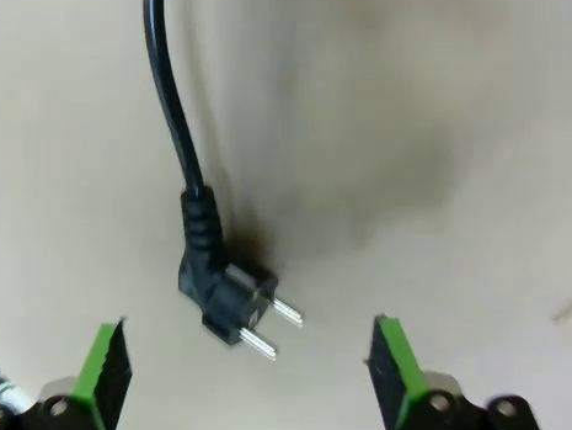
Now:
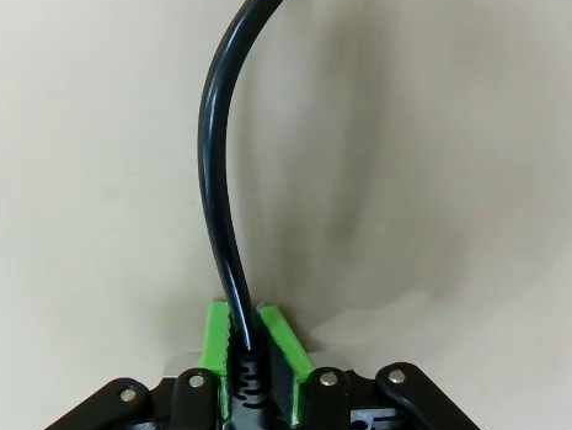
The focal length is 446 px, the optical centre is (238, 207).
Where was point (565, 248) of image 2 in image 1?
[522, 100]
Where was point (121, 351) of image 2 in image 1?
[141, 242]
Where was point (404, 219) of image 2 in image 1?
[371, 81]
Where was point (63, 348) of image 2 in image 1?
[89, 249]
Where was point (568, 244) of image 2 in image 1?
[525, 96]
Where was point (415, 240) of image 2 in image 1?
[383, 99]
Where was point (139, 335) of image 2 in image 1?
[157, 222]
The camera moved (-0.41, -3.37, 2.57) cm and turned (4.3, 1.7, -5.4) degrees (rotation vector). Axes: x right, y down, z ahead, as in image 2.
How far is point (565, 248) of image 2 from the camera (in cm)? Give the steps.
Match in image 1: (522, 100)
Lens distortion: too large to triangulate
Depth by eye ≈ 12.3 cm
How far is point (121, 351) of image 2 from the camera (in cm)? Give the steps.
Match in image 1: (141, 242)
Lens distortion: too large to triangulate
Depth by eye ≈ 17.7 cm
